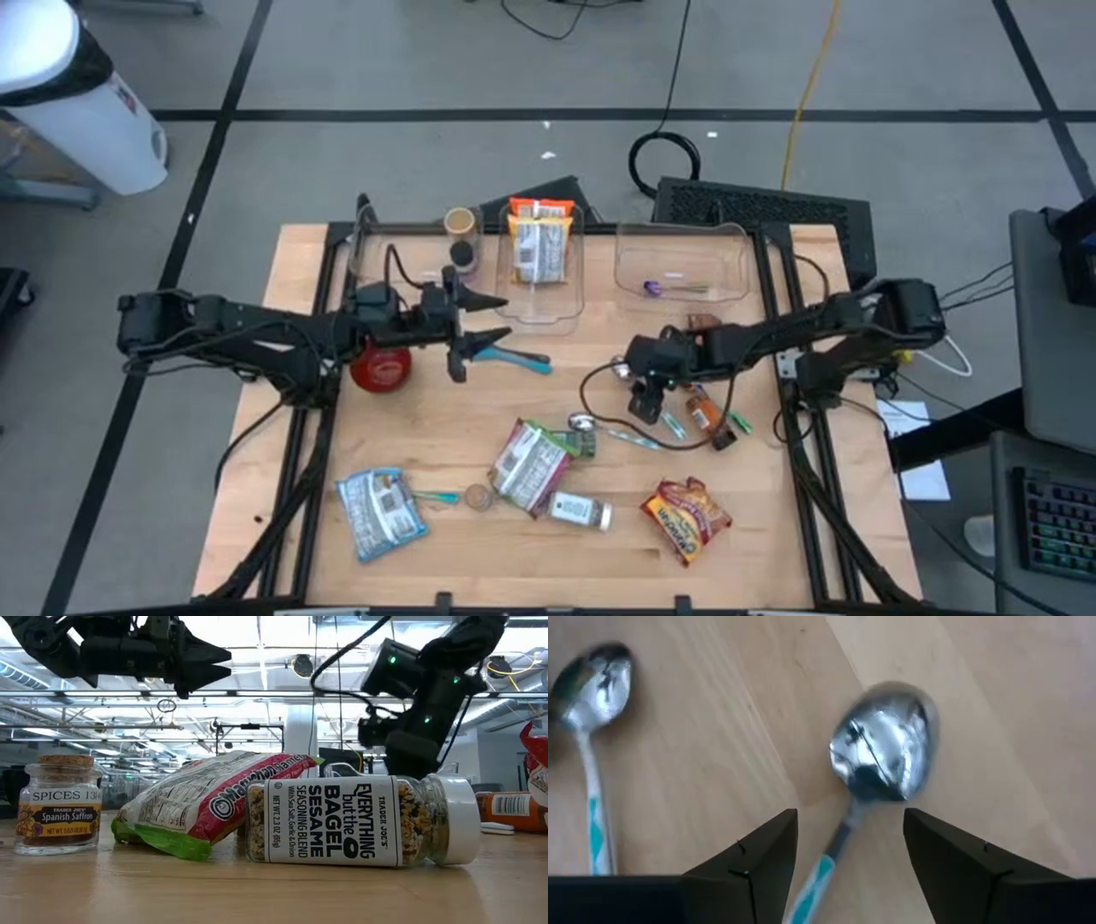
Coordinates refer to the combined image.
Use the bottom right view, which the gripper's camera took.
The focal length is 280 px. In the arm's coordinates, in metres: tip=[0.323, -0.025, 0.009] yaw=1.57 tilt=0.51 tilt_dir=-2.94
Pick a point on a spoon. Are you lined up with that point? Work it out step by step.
Spoon: at (881, 756)
Going straight down, the gripper lands at: (850, 818)
Offset right in the image: about 0.012 m
Offset up in the image: about 0.023 m
Image right, in the arm's axes = (cos(yaw), sin(yaw)) = (cos(1.57), sin(1.57)) = (0.001, 1.000)
Image up, in the arm's axes = (-sin(yaw), cos(yaw)) = (-1.000, 0.001)
Move = offset right * image right + offset up * image up = 0.012 * (0.001, 1.000) + 0.023 * (-1.000, 0.001) = (-0.023, 0.012) m
Target = tip + move = (0.323, -0.025) + (-0.023, 0.012) = (0.300, -0.013) m
Length of the move = sqrt((-0.023)^2 + 0.012^2) = 0.026 m
Lined up (within 0.02 m)? 0.026 >= 0.02, so no
